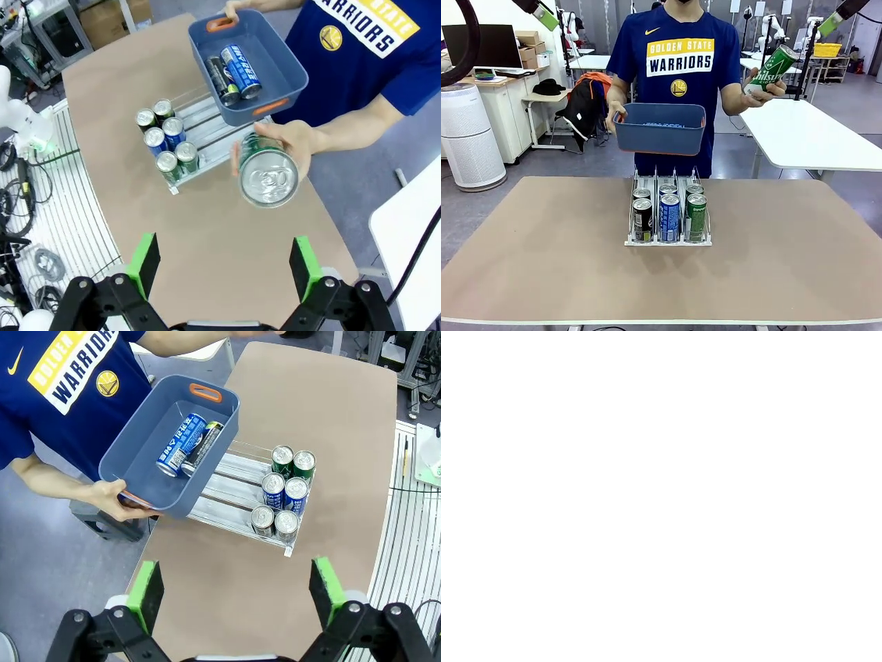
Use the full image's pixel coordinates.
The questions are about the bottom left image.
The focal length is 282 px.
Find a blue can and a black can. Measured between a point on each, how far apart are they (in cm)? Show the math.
Blue can: pixel (181, 443), depth ≈ 54.9 cm
Black can: pixel (205, 442), depth ≈ 56.5 cm
Difference in the image plane ≈ 4.5 cm
Depth difference = 56.5 − 54.9 = 1.6 cm
Distance = √(difference in the image plane² + depth difference²) = √(4.5² + 1.6²) = 4.8 cm
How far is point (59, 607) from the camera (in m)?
1.531
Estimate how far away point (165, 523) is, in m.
0.763
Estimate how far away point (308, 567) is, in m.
0.662
